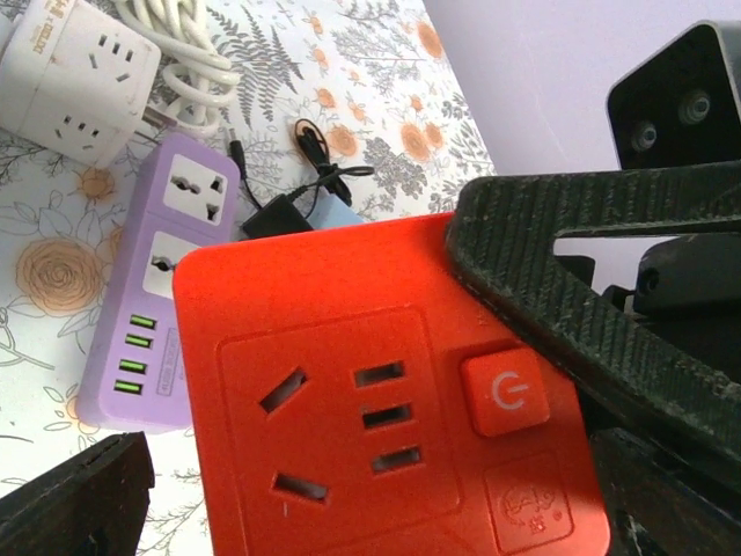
Q1. Which of the gripper's sides, left or right, faces away from the white charger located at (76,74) from the wrist camera's view?
A1. Right.

Q2. Viewing the camera frame correctly, on which side of the gripper is the white charger, left or right?
A2. Left.

